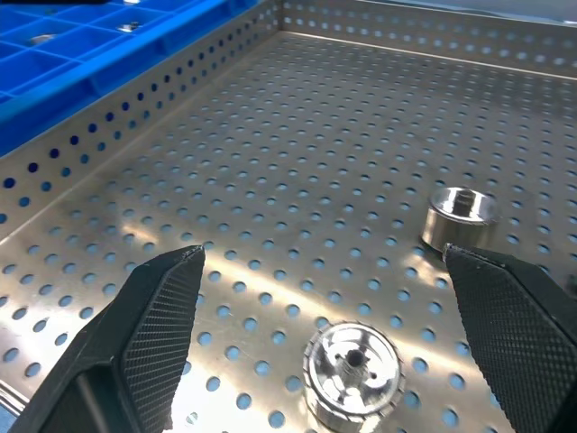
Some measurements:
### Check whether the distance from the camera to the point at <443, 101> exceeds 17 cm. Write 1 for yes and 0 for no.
1

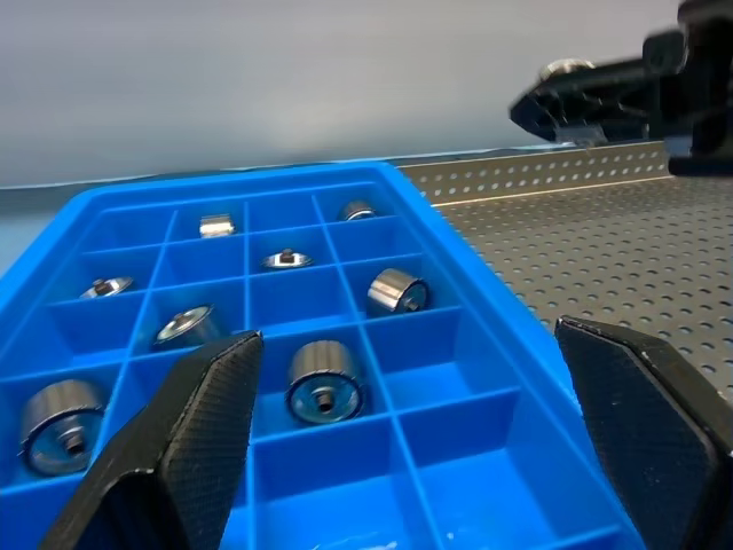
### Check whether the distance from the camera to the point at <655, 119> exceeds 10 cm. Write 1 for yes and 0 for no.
1

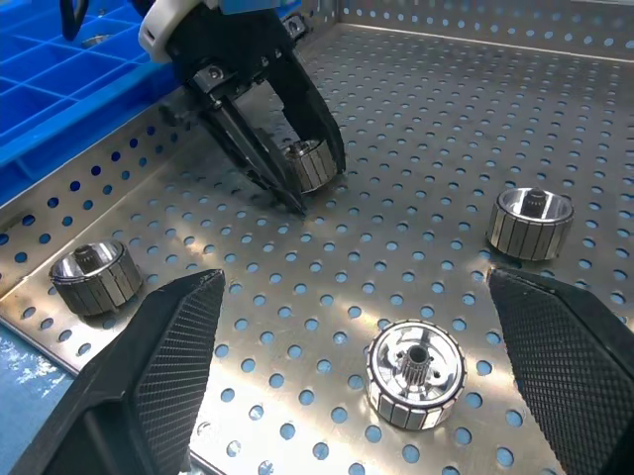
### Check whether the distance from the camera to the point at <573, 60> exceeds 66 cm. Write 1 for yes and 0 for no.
0

